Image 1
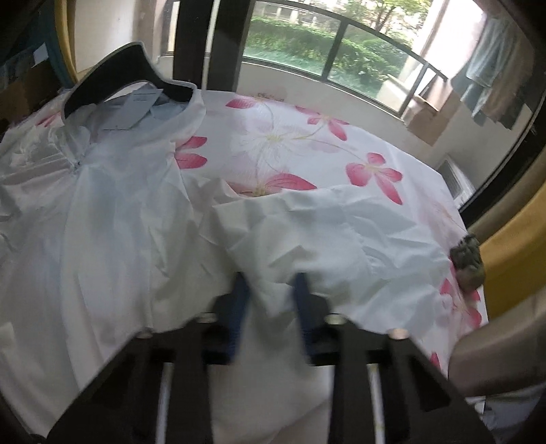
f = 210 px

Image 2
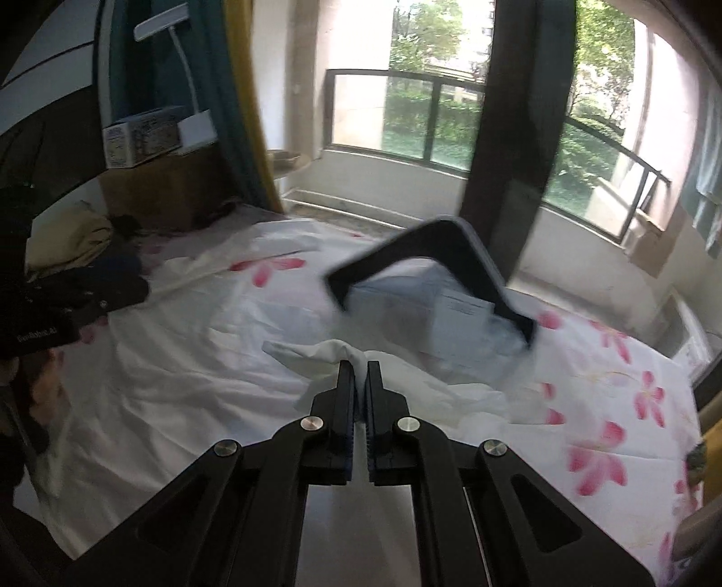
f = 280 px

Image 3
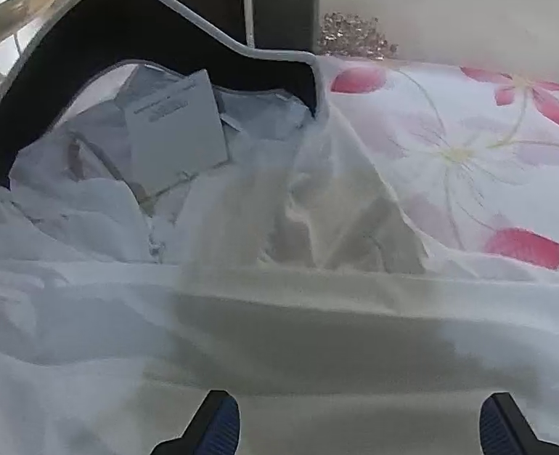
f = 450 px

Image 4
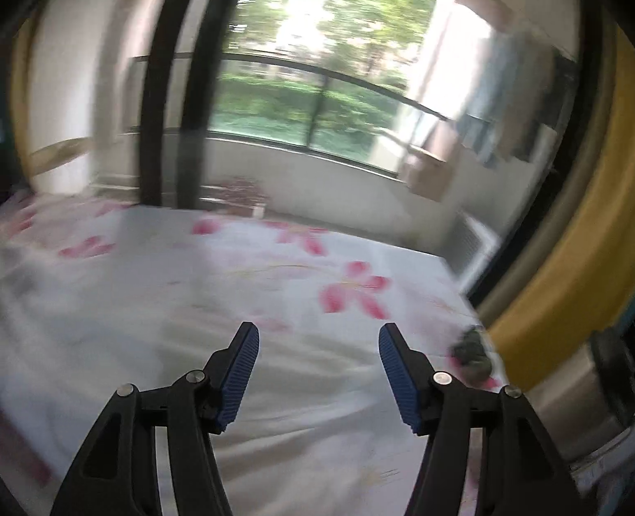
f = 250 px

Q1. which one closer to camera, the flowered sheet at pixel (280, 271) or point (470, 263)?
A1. The flowered sheet at pixel (280, 271)

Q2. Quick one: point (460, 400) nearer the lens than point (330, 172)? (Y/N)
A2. Y

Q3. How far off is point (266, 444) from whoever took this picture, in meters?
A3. 0.15 m

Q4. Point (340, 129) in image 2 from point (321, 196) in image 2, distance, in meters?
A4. 0.52 m

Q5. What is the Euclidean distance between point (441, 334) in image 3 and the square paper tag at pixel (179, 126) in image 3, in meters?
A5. 0.20 m

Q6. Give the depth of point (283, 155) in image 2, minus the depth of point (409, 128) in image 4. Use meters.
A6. -0.68 m

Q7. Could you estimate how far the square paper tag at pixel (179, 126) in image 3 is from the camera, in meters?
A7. 0.28 m

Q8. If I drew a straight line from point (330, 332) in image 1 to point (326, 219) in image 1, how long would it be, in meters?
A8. 0.09 m

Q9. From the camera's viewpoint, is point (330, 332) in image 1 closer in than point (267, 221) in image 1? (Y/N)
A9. Y

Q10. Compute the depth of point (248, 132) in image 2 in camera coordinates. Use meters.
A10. 0.35 m

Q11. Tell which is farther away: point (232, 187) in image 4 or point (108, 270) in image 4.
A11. Point (232, 187) in image 4

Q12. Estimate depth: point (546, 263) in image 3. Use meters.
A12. 0.19 m

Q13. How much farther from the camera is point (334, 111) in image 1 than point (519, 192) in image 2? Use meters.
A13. 1.08 m

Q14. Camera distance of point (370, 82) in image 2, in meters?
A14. 1.39 m

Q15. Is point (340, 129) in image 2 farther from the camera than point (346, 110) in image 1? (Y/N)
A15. Y

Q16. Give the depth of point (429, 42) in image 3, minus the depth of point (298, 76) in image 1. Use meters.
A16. 0.26 m

